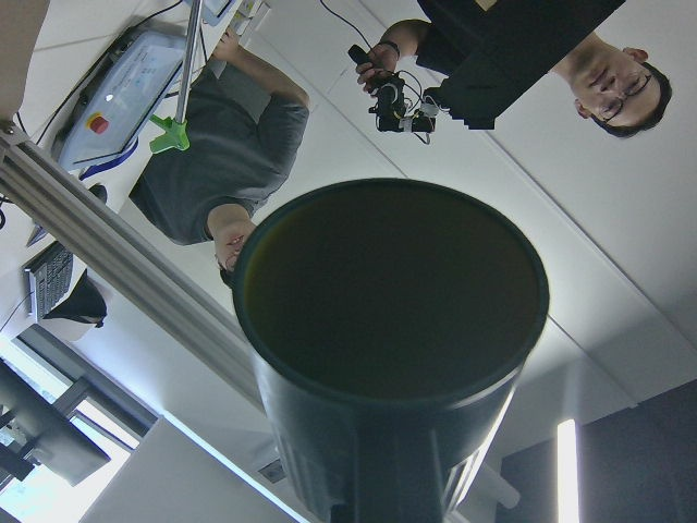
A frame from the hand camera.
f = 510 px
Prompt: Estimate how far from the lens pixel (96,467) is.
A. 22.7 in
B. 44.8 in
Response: B.

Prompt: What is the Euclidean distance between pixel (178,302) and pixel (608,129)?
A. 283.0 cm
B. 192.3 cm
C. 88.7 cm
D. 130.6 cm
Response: D.

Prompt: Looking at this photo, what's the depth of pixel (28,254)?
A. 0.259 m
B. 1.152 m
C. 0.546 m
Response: B.

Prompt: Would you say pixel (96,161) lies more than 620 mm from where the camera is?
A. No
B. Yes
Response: B.

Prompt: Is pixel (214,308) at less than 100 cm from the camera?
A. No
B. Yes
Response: B.

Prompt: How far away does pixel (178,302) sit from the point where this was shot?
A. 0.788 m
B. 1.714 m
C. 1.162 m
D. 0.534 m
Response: D.

